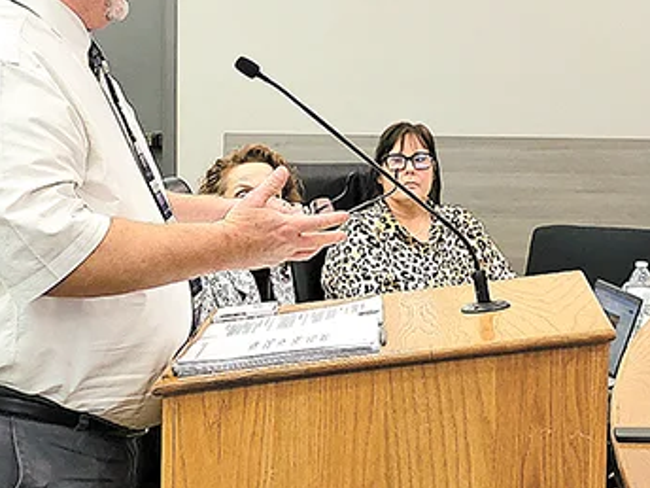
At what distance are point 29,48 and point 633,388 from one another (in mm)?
1186

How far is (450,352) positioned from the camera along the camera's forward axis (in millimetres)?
1781

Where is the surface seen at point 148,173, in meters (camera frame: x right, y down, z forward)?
(-0.25, -0.10, 2.28)

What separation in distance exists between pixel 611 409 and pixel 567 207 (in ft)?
15.0

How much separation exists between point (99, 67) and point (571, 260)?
409cm

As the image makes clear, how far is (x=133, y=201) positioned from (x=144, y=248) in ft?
0.78

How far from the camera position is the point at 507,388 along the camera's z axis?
5.84 ft

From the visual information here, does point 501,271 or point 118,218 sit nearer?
point 118,218

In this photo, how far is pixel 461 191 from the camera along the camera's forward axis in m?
7.12

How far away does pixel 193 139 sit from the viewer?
7310mm

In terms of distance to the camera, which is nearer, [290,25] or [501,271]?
[501,271]

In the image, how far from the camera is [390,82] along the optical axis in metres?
7.22

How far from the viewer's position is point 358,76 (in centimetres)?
722

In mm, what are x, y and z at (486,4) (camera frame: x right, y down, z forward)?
(709, -1051, 7177)

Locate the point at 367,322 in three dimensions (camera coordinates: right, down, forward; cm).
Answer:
(5, 10, 199)

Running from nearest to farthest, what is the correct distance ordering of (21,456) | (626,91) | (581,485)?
(581,485) < (21,456) < (626,91)

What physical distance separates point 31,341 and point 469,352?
60cm

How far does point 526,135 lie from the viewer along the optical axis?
7.22 m

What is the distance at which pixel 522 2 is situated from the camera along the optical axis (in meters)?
7.17

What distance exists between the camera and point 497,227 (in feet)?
23.2

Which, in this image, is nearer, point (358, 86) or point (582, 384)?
point (582, 384)

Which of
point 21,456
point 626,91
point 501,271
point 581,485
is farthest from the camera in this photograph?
point 626,91

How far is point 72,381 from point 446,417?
0.54m
